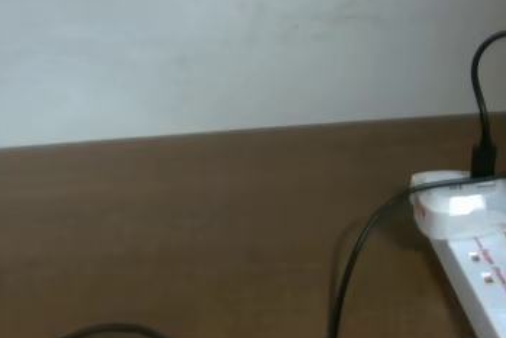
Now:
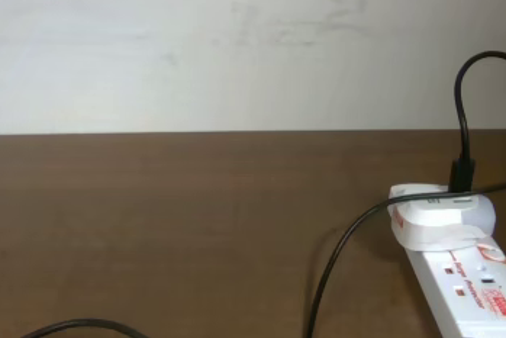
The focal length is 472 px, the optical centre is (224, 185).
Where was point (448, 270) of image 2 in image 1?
[475, 258]
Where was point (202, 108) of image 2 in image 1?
[216, 108]
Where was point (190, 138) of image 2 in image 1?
[206, 139]
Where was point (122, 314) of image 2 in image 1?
[147, 317]
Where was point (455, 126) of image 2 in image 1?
[474, 110]
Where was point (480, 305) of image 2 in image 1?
out of view
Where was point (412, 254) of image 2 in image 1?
[436, 243]
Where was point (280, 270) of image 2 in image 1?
[302, 266]
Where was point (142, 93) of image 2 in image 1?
[156, 97]
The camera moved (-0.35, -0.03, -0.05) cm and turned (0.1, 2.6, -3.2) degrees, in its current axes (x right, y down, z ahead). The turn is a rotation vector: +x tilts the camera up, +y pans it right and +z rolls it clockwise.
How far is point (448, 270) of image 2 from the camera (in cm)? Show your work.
Same point in image 1: (475, 258)
Lens distortion: small
Corrected for the turn = (475, 258) rotated by (-0.1, -2.6, 3.2) degrees = (444, 270)
Shift in x = 444 − 448 = -4 px, too small to triangulate
Depth by eye ≈ 33.2 cm
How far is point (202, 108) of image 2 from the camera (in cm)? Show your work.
Same point in image 1: (216, 108)
Lens distortion: small
Corrected for the turn = (216, 108) rotated by (-0.1, -2.6, 3.2) degrees = (199, 108)
Shift in x = 199 − 202 = -3 px, too small to triangulate
Depth by eye ≈ 61.9 cm
